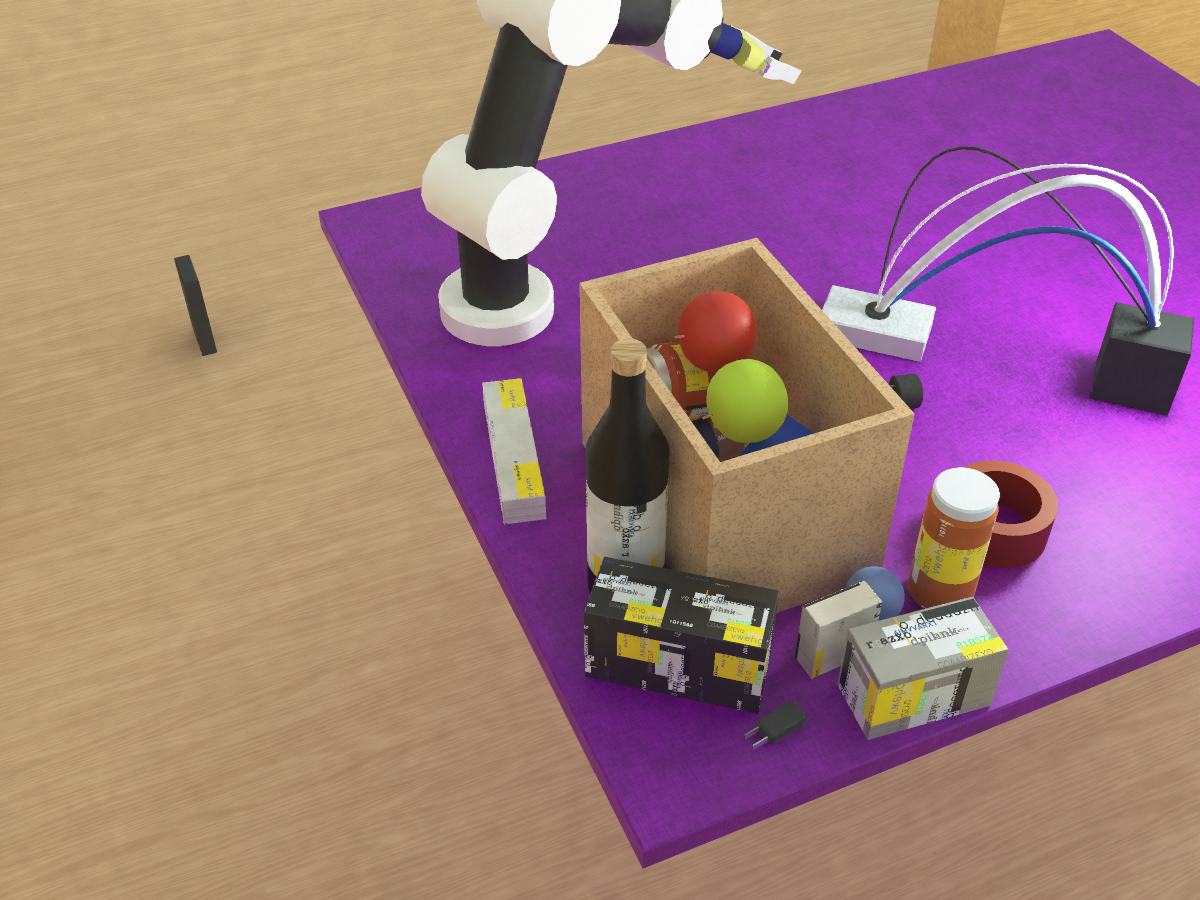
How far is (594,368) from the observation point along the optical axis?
1.37 m

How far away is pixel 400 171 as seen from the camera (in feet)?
11.92

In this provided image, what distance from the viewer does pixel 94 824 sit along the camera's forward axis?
2184 millimetres

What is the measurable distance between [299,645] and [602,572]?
1370 mm

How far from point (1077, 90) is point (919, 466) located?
920 mm

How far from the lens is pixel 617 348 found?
1.13 meters

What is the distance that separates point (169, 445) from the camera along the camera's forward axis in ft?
9.33

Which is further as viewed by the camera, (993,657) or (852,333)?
(852,333)

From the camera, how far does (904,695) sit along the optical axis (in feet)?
3.83

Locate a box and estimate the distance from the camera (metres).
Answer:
(679, 634), 1.174 metres

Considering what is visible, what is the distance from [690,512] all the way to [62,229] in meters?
2.73

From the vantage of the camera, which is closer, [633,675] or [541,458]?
[633,675]

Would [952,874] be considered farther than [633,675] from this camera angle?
Yes

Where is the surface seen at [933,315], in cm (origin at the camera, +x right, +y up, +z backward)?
(40.2, 16.2, -160.9)

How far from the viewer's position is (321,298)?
321.9cm

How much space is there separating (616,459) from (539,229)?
18.18 inches

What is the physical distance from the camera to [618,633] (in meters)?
1.20

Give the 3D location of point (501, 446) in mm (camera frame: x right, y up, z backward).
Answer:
(-106, 4, -1432)
